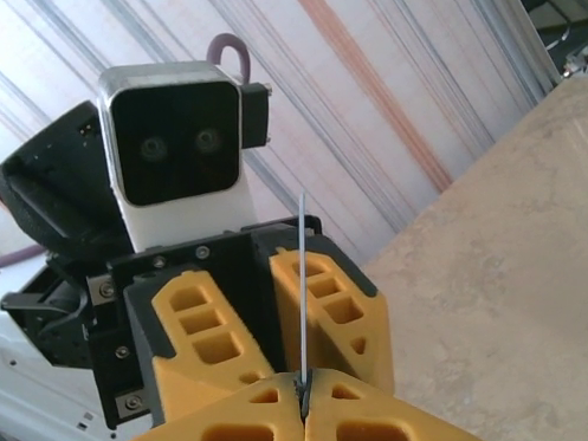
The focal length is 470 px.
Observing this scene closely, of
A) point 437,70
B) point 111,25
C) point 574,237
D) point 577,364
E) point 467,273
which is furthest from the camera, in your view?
point 437,70

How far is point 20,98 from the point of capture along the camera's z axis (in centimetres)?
65.1

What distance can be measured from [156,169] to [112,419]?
9.5 cm

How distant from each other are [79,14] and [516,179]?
644 mm

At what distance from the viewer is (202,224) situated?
0.180m

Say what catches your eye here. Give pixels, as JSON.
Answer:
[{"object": "card", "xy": [302, 290]}]

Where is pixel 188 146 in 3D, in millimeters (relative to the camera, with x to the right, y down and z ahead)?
(-36, -26, 163)

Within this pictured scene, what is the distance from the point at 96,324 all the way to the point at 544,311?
427 mm

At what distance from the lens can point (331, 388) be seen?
8.2cm

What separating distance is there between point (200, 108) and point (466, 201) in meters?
0.605

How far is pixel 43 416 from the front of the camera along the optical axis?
0.412 m

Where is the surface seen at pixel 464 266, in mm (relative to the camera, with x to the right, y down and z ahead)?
(215, 58, 581)

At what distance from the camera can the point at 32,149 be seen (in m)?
0.212

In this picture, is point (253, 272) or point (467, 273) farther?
point (467, 273)

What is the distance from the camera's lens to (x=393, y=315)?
1.992 feet

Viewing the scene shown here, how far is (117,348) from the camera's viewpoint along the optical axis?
169mm

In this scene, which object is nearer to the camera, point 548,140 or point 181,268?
point 181,268

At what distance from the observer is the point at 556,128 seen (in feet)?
2.208
